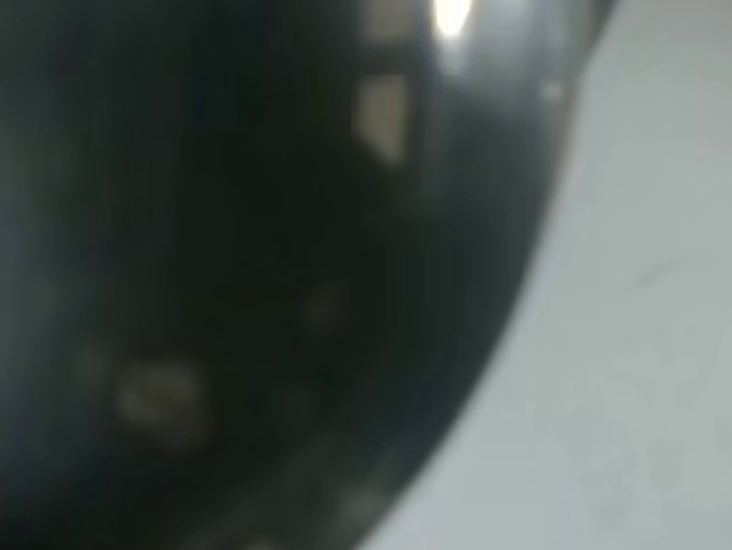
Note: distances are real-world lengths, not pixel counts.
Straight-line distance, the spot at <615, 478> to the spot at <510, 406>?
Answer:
1.3 centimeters
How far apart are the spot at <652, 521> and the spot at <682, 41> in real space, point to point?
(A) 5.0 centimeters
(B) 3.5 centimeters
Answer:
A
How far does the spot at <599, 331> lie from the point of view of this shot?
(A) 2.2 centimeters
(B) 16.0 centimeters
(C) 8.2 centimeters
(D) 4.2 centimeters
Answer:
B
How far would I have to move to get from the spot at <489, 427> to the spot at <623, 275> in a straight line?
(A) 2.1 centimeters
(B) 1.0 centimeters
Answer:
A
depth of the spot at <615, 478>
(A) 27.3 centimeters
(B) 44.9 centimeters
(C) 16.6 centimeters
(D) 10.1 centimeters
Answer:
C
